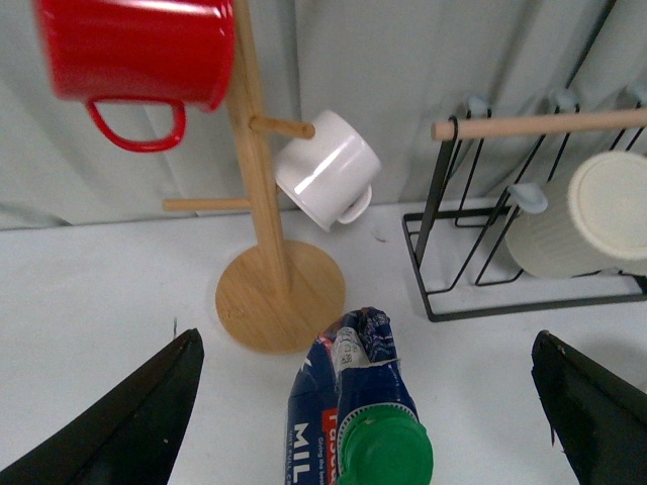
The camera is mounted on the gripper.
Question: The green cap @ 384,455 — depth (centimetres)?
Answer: 12.7 centimetres.

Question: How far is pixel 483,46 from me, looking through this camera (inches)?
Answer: 12.3 inches.

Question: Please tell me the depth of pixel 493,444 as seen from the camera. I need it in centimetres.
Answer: 31.3 centimetres.

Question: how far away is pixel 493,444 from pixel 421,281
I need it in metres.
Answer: 0.153 metres.

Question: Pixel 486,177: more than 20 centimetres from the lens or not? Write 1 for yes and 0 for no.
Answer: 1

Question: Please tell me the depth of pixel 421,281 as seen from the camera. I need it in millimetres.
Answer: 399 millimetres.

